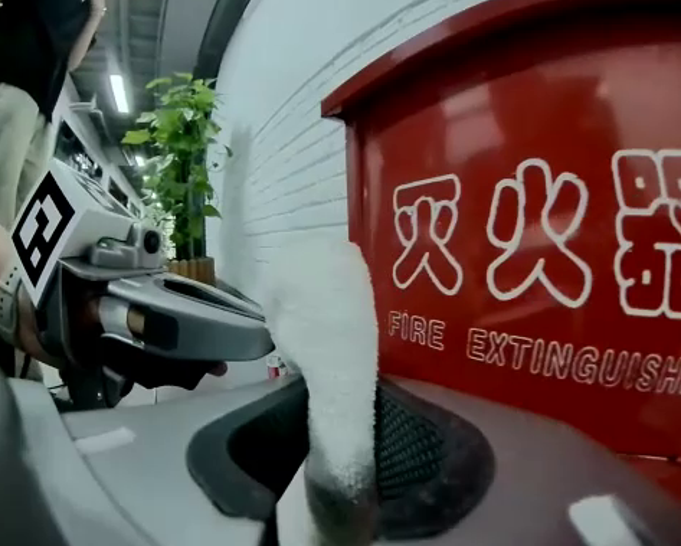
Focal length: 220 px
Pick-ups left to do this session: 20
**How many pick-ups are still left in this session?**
20 pick-ups

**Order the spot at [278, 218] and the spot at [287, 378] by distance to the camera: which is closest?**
the spot at [287, 378]

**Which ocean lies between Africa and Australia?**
The Indian Ocean

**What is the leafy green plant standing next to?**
A white wall

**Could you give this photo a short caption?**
A gripper's view of a fuzzy white item in front of a red fire extinguisher box, with another gripper device at the left.

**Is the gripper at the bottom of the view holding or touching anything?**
It seems to be holding a soft, fuzzy white item with a dark grey patch near its lower end.

